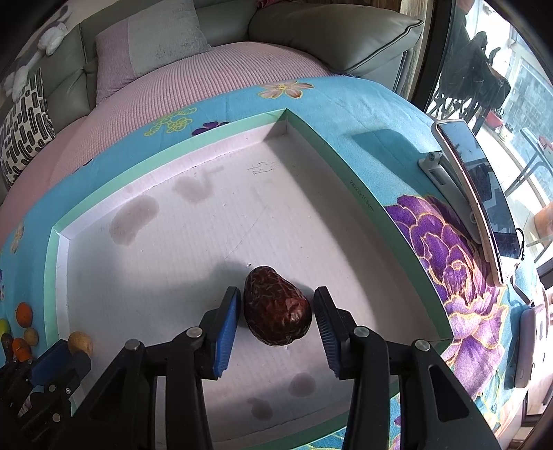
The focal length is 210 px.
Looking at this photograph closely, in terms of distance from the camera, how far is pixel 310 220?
0.502 ft

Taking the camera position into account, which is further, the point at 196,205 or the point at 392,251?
the point at 196,205

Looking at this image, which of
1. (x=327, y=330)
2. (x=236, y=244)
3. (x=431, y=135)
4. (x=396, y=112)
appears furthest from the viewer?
(x=396, y=112)

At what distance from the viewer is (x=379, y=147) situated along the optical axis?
0.187 m

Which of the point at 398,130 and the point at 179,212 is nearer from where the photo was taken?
the point at 179,212

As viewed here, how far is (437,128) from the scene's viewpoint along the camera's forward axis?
0.129m

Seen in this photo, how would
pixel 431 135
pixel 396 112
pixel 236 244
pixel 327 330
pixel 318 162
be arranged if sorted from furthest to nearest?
pixel 396 112 > pixel 431 135 > pixel 318 162 > pixel 236 244 > pixel 327 330

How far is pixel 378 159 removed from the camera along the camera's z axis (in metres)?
0.179

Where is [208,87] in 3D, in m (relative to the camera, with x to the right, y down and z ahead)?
(-0.122, -0.274, 0.299)

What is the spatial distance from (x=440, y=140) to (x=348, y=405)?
21.8cm

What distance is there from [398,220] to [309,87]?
0.805ft

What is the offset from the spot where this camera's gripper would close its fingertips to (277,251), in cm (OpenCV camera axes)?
(0.0, -2.7, 1.4)

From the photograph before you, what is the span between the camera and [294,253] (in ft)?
0.467

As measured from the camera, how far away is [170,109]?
0.946 feet

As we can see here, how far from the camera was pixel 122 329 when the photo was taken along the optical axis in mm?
121

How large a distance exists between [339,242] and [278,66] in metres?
0.387

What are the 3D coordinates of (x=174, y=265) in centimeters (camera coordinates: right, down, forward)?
(-7.5, 2.0, 14.3)

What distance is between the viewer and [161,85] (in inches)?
12.50

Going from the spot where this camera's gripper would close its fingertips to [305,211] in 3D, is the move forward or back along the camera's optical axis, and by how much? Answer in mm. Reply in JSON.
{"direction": "forward", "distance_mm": 27}

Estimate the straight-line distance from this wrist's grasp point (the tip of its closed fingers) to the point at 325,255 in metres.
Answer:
0.042

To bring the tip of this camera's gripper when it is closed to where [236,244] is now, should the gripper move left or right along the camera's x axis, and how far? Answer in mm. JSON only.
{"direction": "left", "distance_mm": 28}

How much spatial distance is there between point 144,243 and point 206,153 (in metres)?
0.099

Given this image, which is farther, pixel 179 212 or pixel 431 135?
pixel 431 135

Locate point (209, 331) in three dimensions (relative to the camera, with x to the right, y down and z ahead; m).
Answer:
(-0.027, 0.038, 0.079)

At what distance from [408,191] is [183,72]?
0.491 metres

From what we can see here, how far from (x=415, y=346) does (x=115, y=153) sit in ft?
1.215

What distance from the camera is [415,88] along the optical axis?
0.580m
